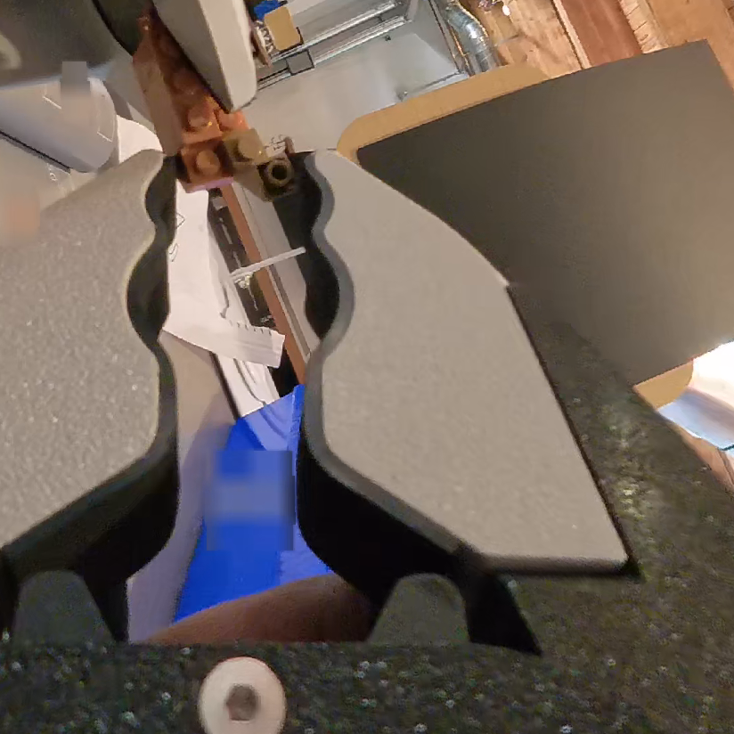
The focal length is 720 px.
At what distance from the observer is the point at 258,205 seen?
1348 mm

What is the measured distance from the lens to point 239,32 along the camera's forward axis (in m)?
0.121

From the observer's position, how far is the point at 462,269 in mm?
100

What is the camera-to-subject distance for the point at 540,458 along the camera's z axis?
0.080 m

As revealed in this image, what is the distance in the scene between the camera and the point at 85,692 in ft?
0.176

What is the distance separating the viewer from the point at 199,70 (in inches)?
4.94

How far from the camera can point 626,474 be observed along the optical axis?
0.263ft

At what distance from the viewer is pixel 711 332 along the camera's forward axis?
0.732 meters
